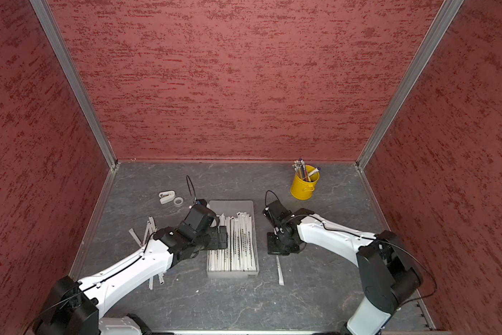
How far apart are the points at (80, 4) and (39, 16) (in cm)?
12.5
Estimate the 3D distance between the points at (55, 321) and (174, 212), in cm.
64.0
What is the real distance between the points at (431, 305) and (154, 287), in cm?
91.4
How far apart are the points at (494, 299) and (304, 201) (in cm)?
60.5
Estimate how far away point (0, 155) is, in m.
0.648
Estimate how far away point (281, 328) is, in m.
0.791
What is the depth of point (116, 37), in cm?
84.2
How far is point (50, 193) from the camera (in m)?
0.831
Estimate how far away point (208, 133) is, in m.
1.145
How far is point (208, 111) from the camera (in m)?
1.055
